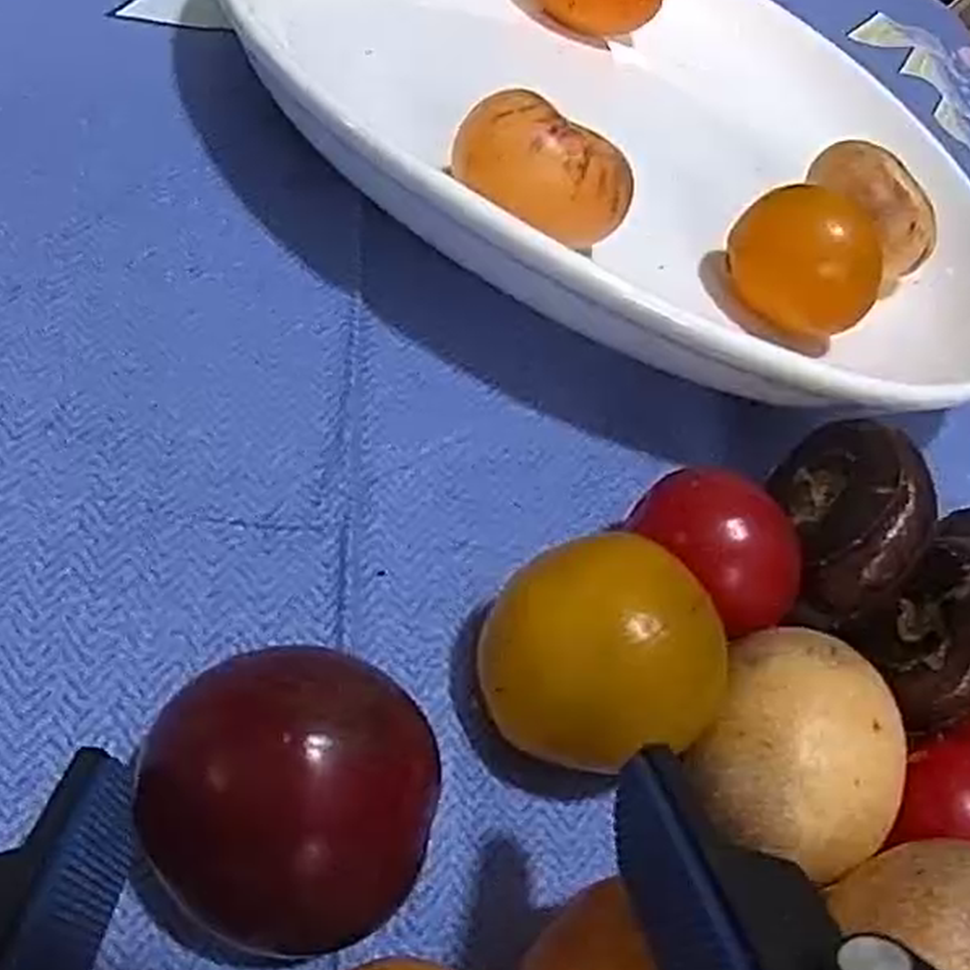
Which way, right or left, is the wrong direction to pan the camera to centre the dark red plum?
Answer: right
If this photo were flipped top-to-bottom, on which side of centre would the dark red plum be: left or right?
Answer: left
